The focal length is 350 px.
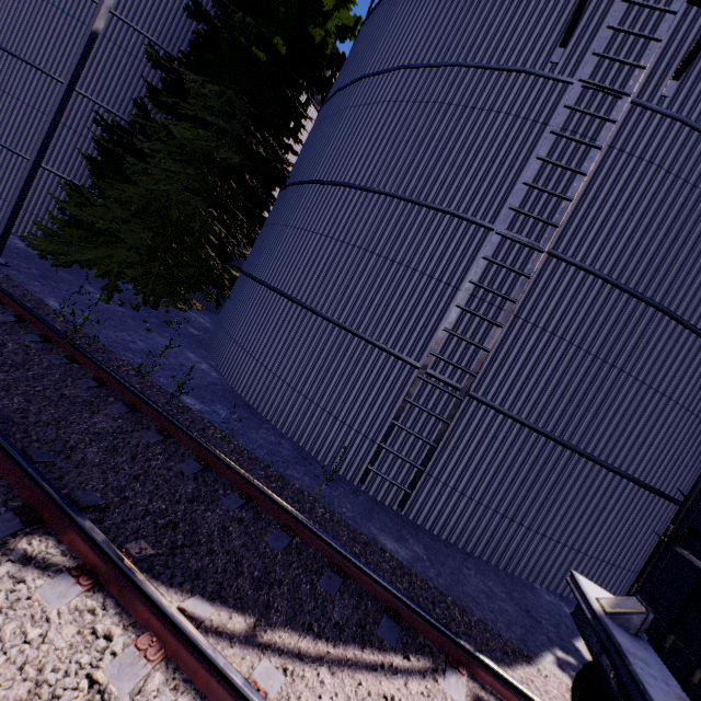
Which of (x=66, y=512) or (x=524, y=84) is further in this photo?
(x=524, y=84)

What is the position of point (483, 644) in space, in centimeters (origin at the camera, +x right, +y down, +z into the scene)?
(166, 367, 437)

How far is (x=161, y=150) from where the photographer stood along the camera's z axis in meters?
10.7

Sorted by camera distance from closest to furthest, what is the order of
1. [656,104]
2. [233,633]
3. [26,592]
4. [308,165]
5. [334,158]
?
[26,592] < [233,633] < [656,104] < [334,158] < [308,165]

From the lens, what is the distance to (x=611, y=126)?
628 centimetres

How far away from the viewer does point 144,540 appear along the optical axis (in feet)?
11.0

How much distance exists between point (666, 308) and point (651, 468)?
10.6 feet

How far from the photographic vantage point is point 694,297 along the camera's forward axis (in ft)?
21.9

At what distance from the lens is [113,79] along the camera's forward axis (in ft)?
43.8

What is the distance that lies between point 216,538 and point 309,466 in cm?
331

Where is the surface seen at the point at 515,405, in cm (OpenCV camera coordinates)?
(319, 107, 678)

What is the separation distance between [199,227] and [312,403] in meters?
7.54

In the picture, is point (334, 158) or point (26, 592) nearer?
point (26, 592)

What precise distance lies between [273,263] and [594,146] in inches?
295

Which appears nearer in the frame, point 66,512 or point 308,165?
point 66,512

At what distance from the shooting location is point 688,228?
6.52 metres

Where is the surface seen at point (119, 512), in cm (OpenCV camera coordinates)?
(-232, 162, 352)

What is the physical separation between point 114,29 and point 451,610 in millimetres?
20327

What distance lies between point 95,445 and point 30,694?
2.68m

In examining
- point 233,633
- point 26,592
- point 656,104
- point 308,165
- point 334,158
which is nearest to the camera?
point 26,592

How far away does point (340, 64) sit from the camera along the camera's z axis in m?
12.6

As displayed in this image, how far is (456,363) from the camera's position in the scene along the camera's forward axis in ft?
21.7

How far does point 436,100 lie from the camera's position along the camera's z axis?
7.73 metres
